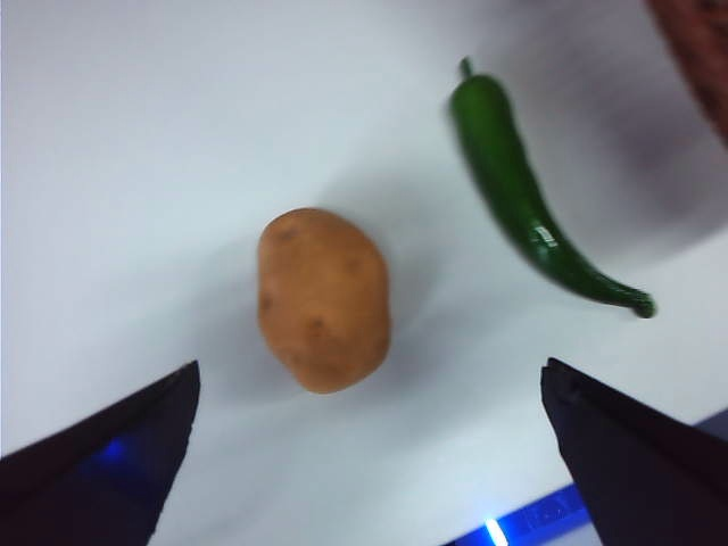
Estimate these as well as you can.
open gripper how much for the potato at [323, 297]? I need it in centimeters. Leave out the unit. 5.9
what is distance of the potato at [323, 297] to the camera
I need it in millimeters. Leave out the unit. 217
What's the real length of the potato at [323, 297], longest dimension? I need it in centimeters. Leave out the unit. 8.5
